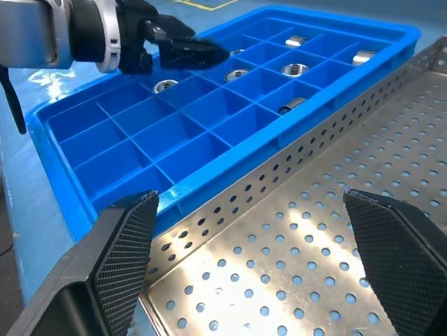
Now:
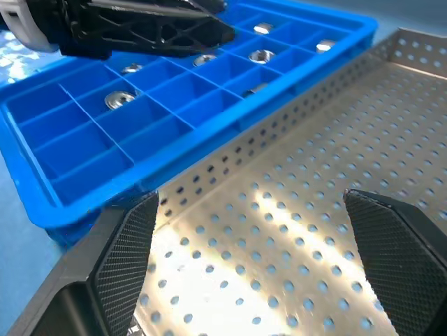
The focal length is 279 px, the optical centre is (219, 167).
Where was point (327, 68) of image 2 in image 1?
[366, 81]
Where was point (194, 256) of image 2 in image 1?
[232, 278]
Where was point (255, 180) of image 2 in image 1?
[293, 199]
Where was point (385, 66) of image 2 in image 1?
[427, 75]
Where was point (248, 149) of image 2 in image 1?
[286, 166]
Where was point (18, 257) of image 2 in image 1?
hidden
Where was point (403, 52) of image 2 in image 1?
[445, 60]
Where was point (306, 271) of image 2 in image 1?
[352, 299]
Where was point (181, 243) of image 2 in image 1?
[218, 263]
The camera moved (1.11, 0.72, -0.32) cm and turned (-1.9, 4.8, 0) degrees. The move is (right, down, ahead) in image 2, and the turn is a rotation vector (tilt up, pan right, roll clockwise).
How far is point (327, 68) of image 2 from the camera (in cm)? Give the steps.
Same point in image 1: (366, 81)
Lens distortion: small
With the camera's turn undone = (366, 81) rotated by (1.9, -4.8, 0) degrees = (339, 74)
Shift in x = 339 - 327 = 12 px
Pixels from centre = 339 - 219 = 120 px
Depth = (focal length * move right - pixels from centre * move ahead) / shift = (279 * 1.11 - 120 * (-0.32)) / 12 = (309.69 - (-38.4)) / 12 = 348.09 / 12 = 29.0 cm
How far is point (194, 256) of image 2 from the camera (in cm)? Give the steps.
Same point in image 1: (232, 278)
Lens distortion: small
With the camera's turn undone = (232, 278) rotated by (1.9, -4.8, 0) degrees = (209, 267)
Shift in x = 209 - 194 = 15 px
Pixels from centre = 209 - 219 = -10 px
Depth = (focal length * move right - pixels from centre * move ahead) / shift = (279 * 1.11 - (-10) * (-0.32)) / 15 = (309.69 - 3.2) / 15 = 306.49 / 15 = 20.4 cm
